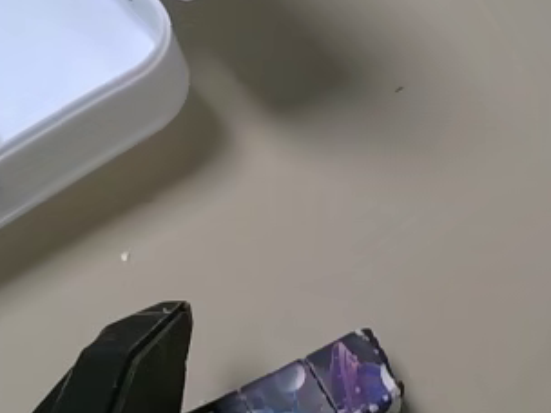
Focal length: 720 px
Q1. Which of point (403,341) and point (87,220) is at the front, depth-wise? Return JSON.
A1. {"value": "point (403,341)"}

Q2. how far is point (446,182) from point (283,241) in real life
Answer in millimeters. Return JSON.
A2. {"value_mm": 39}

Q3. How much is the distance from point (403,341) to point (265,256) (millimeters)? Return JSON.
A3. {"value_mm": 35}

Q4. Please report the distance between the lens and point (64,303). Answer in millimeters. Return JSON.
A4. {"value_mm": 151}

Q5. distance from camera to point (283,241) (millimeters)? Return JSON.
A5. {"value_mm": 155}

Q6. Camera distance of point (229,191) (millimeters)? Return JSON.
A6. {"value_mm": 165}

